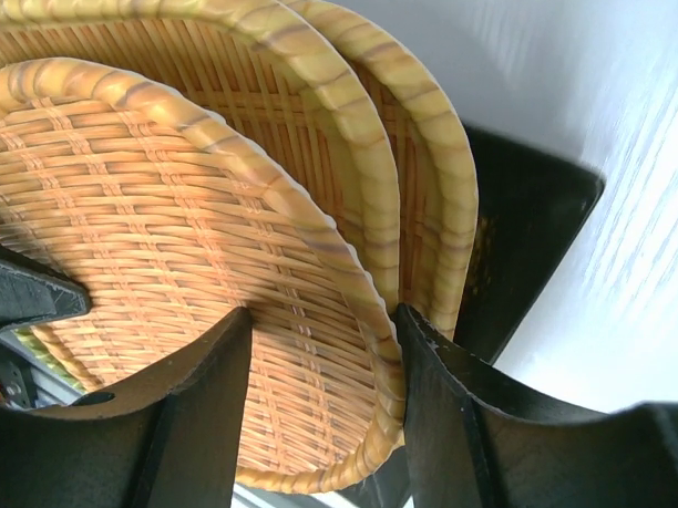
The distance from the camera to the point at column 507, row 71 comes out to 5.6 inches.
The distance from the camera to the top woven plate at column 145, row 217 comes out to 6.0 inches.
The distance from the camera to the point at column 372, row 151 comes out to 4.3 inches.
The distance from the camera to the point at column 462, row 284 comes out to 5.5 inches.
The distance from the camera to the point at column 440, row 304 comes out to 5.6 inches.
The distance from the camera to the point at column 338, row 29 comes out to 4.5 inches.
Seen from the camera, the point at column 472, row 17 lies at a depth of 5.6 inches.
